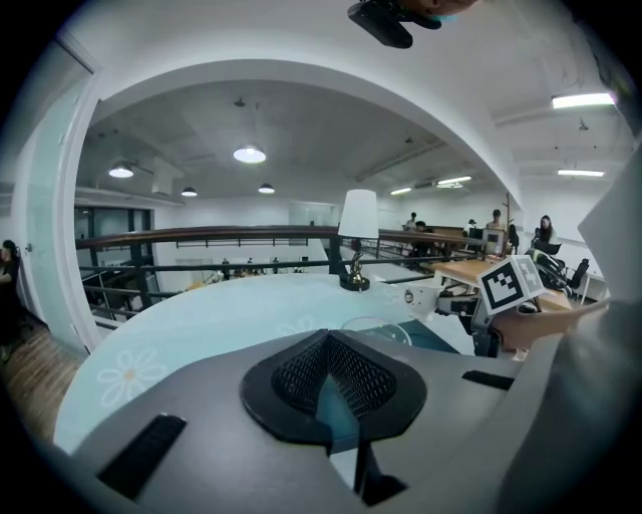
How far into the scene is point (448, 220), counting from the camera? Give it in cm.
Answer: I'd say 466.6 centimetres.
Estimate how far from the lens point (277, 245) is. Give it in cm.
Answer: 576.1 centimetres from the camera.
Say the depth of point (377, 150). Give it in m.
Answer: Close to 3.848 metres.
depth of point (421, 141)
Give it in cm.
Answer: The depth is 287.9 centimetres.
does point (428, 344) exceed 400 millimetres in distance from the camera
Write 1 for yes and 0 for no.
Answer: 0
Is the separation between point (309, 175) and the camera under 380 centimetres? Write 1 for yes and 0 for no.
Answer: 0
